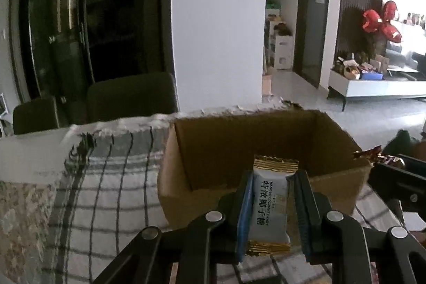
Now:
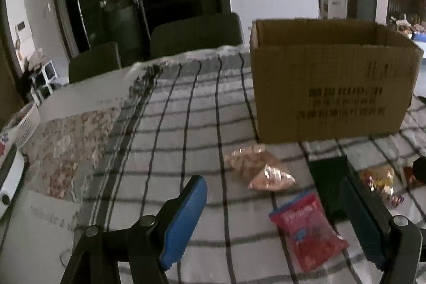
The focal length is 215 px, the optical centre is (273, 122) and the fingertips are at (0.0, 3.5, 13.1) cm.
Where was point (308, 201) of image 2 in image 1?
out of view
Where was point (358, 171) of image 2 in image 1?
out of view
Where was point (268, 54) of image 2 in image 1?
[180, 204]
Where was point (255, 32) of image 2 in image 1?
[175, 140]
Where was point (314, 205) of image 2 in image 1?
out of view
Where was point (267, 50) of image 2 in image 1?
[179, 200]
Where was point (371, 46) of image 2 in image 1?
[306, 179]
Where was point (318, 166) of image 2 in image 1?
out of view
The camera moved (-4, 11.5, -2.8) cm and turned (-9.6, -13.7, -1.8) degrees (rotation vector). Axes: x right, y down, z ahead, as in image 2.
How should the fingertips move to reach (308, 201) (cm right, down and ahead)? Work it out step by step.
Same point in image 1: out of view, so can't triangulate
Depth ≈ 22.1 cm
Right of the camera ≈ 3.8 cm
Down from the camera ≈ 8.6 cm
From the fingertips = (right, down, depth) - fingertips = (3.8, 8.6, 22.1) - (0.0, 3.5, 13.1) = (3.8, 5.1, 9.0) cm
Would closing now pinch that exact spot? no
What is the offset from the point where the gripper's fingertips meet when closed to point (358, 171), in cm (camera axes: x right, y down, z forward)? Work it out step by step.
Same point in image 1: out of view, so can't triangulate
Depth ≈ 27.0 cm
Right of the camera ≈ 11.6 cm
Down from the camera ≈ 6.6 cm
From the fingertips = (right, down, depth) - fingertips = (11.6, 6.6, 27.0) - (0.0, 3.5, 13.1) = (11.6, 3.1, 13.9) cm
Would closing now pinch that exact spot? no
